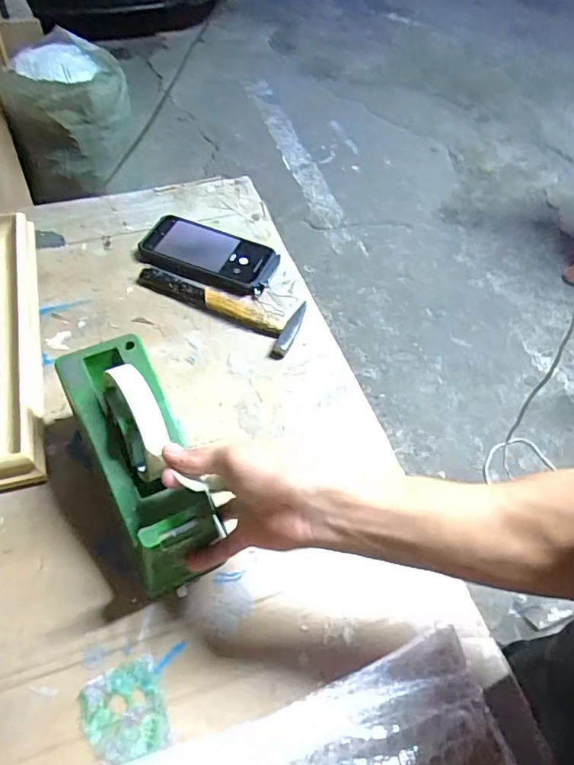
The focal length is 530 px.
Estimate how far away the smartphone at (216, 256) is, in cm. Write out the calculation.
Edge pixels: (146, 235), (271, 277)
True span parallel to the image plane ≈ 16.9 cm
Apparent span = √((271 − 146)² + (277 − 235)²) = 132 px
Distance from the camera = focal length × true span ÷ apparent span = 530 × 16.9 ÷ 132 = 67.9 cm
